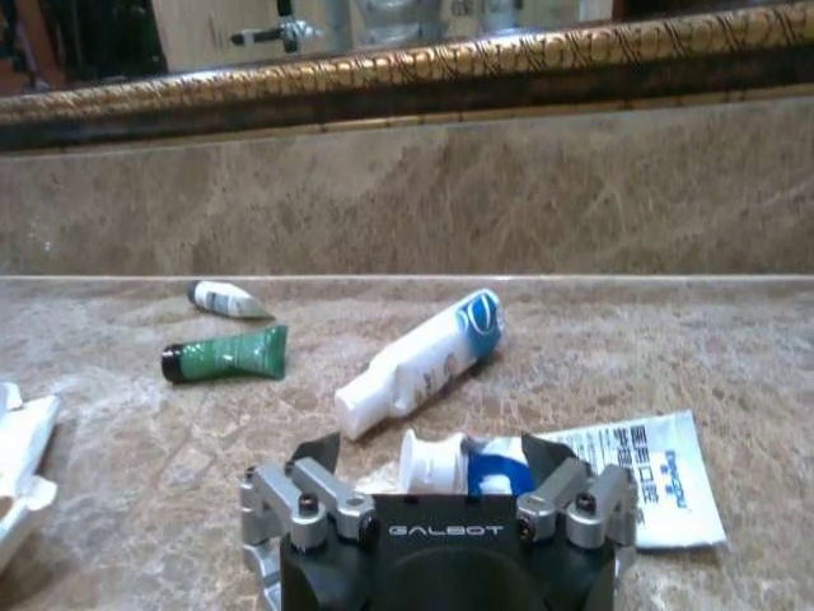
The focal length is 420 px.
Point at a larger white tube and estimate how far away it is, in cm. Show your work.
Pixel: (421, 363)
Endpoints: (338, 422), (501, 306)
Size in the image = √((501 - 338)² + (422 - 306)²) = 200 px
Real size ≈ 14.0 cm
Distance from the camera = focal length × real size / size in the image = 420 × 14.0 / 200 = 29.4 cm
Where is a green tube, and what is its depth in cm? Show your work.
Pixel: (227, 358)
Endpoints: (160, 357), (284, 351)
Size in the image = √((284 - 160)² + (357 - 351)²) = 124 px
Real size ≈ 10.1 cm
Distance from the camera = focal length × real size / size in the image = 420 × 10.1 / 124 = 34.2 cm
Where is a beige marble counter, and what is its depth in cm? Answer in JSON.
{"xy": [765, 369], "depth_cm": 29.8}
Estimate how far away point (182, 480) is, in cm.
26.5
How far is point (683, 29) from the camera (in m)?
0.345
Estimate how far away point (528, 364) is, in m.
0.328
